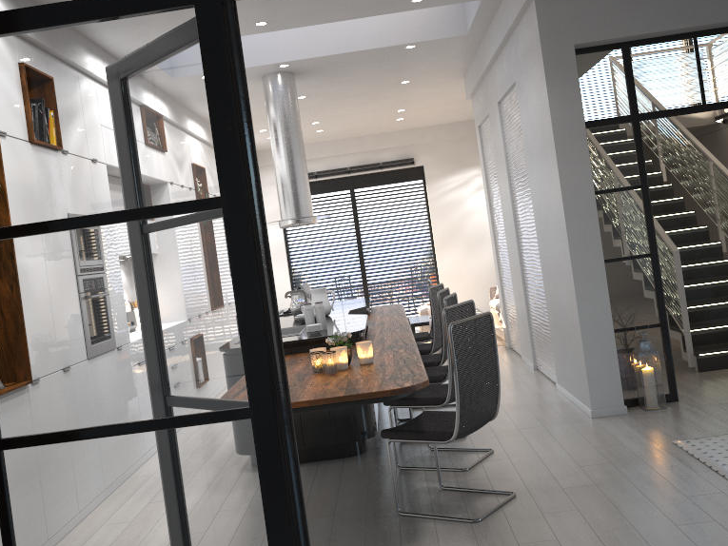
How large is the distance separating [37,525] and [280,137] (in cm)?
682

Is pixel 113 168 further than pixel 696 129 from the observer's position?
No

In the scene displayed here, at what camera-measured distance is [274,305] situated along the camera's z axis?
2.02m

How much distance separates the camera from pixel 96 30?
79.5 inches

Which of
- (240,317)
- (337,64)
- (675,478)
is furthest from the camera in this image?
(337,64)

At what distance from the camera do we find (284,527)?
204 cm

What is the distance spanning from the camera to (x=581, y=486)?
468cm

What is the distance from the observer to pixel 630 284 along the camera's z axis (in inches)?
250

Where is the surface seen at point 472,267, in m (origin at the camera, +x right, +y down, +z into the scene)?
(1.86, -0.09, 14.54)

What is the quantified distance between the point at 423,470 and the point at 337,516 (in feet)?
2.90

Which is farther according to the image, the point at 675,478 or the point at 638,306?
the point at 638,306

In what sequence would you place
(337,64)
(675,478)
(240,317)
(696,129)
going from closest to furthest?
(240,317) → (675,478) → (337,64) → (696,129)

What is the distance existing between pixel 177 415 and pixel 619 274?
492 centimetres

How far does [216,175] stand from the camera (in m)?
2.03

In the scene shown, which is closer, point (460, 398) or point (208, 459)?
point (208, 459)

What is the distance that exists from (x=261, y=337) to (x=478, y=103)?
8.26 m

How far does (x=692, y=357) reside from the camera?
7.38 metres

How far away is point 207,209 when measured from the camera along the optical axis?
2.02m

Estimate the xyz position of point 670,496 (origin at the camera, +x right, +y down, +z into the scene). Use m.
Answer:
(1.54, 1.12, 4.35)

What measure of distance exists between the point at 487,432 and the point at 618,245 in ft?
5.56

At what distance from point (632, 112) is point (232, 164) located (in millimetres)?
4961

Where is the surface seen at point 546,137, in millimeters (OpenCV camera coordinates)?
(1376, -1023, 6375)

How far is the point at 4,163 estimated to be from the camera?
2035 mm
